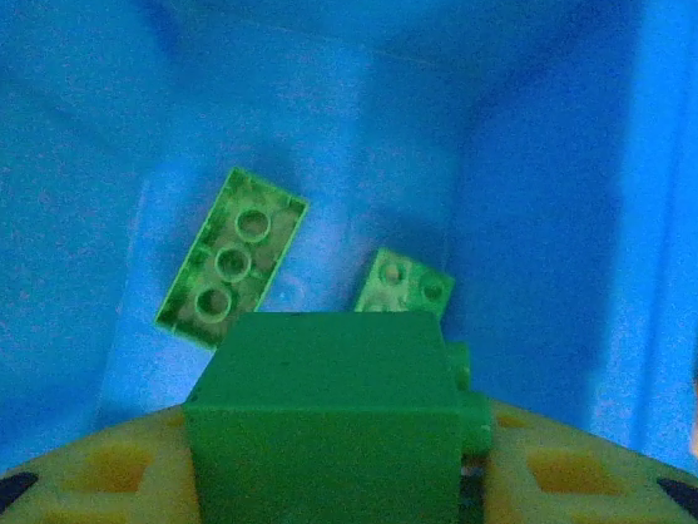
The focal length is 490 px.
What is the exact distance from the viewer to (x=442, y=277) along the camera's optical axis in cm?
18.6

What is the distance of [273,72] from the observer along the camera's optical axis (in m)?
0.20

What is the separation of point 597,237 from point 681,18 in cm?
5.0

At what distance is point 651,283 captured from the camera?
0.331 feet

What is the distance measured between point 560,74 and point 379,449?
0.396ft

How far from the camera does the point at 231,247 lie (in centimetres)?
17.5

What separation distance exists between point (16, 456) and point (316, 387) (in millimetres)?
120

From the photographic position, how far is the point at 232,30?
202 mm

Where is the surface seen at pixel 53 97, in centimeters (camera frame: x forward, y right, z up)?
(12.0, -7.6, 4.2)

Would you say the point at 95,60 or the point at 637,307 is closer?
the point at 637,307

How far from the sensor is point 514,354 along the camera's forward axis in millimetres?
139

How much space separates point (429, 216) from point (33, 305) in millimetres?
146

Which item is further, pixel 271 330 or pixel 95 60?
pixel 95 60

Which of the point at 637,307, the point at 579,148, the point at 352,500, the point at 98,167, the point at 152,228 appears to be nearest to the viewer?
the point at 352,500

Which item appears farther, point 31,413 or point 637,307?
point 31,413

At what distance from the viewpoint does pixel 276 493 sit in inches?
2.81

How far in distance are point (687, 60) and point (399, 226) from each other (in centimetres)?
11.8

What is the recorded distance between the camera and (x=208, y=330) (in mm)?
178

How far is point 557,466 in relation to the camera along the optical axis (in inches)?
2.81

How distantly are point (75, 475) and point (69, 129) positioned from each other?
101mm

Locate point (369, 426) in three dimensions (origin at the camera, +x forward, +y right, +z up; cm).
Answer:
(6.7, 0.3, -2.2)

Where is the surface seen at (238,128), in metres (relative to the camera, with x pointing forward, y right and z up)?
(0.201, -0.046, 0.056)

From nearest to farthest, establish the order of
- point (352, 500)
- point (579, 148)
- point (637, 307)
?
1. point (352, 500)
2. point (637, 307)
3. point (579, 148)
